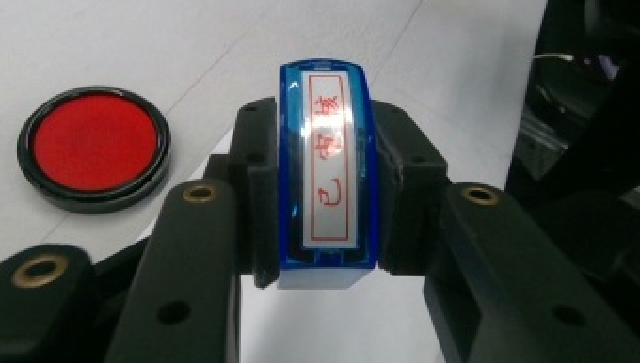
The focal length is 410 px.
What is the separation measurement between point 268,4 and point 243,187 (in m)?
0.246

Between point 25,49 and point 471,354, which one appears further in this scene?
point 25,49

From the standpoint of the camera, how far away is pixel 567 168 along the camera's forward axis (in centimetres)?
41.7

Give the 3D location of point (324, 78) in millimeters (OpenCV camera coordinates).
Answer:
(1, -26, 102)

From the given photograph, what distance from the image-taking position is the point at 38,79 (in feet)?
0.686

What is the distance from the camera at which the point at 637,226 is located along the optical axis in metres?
0.307

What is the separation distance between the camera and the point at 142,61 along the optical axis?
23.5cm

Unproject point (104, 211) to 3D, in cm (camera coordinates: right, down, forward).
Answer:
(-10.1, 1.4, 18.3)

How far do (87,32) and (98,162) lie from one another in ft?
0.330

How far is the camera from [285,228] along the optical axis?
94 millimetres

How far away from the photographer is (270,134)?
9.6cm

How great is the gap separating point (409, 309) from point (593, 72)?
2.639 feet

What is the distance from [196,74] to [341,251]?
18.6 cm

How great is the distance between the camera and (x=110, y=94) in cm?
20.4

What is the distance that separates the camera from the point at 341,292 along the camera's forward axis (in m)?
0.203

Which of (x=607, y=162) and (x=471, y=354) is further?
(x=607, y=162)

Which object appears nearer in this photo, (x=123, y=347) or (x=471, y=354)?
(x=123, y=347)

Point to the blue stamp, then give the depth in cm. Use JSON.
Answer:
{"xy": [326, 173], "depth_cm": 9.5}
